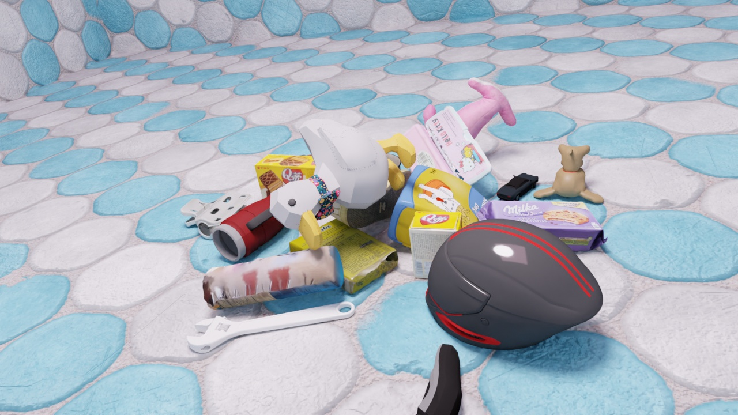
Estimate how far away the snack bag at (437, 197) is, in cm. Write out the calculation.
Edges: (443, 171), (408, 247)
Physical size ≈ 15.8 cm
Apparent size = √((443 - 408)² + (247 - 171)²) = 84 px
Focal length ≈ 530 px
Distance = focal length · physical size / apparent size = 530 · 15.8 / 84 = 99.7 cm
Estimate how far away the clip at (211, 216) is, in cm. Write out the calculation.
Edges: (203, 238), (248, 194)
Physical size ≈ 13.8 cm
Apparent size = √((248 - 203)² + (238 - 194)²) = 63 px
Distance = focal length · physical size / apparent size = 530 · 13.8 / 63 = 116.1 cm
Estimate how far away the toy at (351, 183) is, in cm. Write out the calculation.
Edges: (363, 132), (312, 249)
Physical size ≈ 22.0 cm
Apparent size = √((363 - 312)² + (249 - 132)²) = 128 px
Distance = focal length · physical size / apparent size = 530 · 22.0 / 128 = 91.1 cm
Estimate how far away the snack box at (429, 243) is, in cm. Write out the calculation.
Edges: (425, 211), (425, 279)
Physical size ≈ 11.6 cm
Apparent size = 279 - 211 = 68 px
Distance = focal length · physical size / apparent size = 530 · 11.6 / 68 = 90.4 cm
